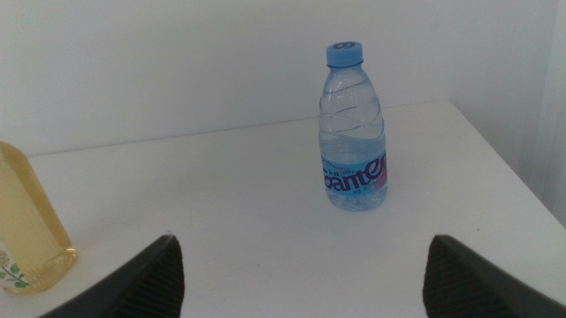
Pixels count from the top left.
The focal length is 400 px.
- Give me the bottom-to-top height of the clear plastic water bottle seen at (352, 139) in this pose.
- 16.3 cm
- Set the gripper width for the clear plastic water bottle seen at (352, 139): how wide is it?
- 6.0 cm
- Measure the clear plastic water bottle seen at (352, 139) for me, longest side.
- 16.4 cm
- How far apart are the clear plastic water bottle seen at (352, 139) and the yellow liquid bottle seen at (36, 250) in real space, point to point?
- 31.8 cm
